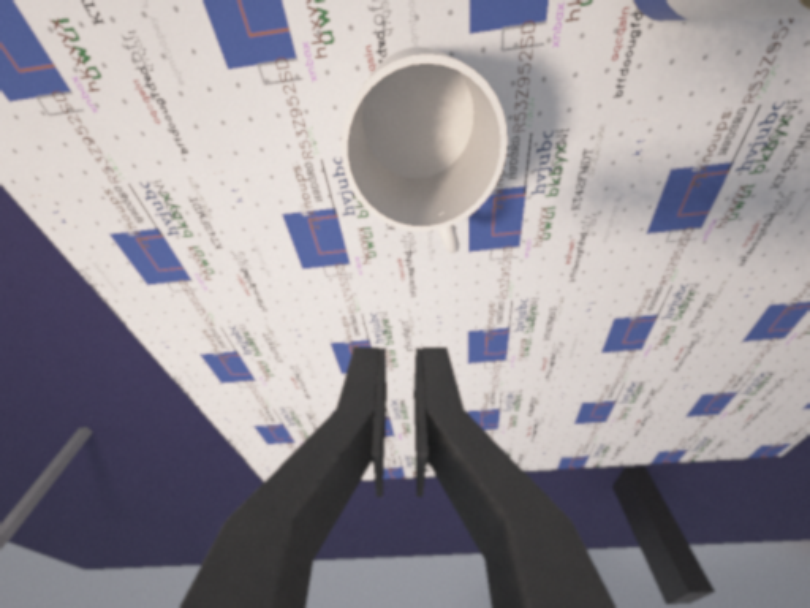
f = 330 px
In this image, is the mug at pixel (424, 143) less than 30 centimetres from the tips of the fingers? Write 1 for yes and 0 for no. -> 1
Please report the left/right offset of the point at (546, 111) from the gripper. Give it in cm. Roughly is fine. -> Right: 10 centimetres.
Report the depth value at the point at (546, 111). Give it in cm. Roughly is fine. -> 23 centimetres.
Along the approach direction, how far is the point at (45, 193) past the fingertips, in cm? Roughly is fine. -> 20 centimetres.
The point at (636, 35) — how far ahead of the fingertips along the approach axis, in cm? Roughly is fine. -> 20 centimetres.
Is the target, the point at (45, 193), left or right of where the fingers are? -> Left.
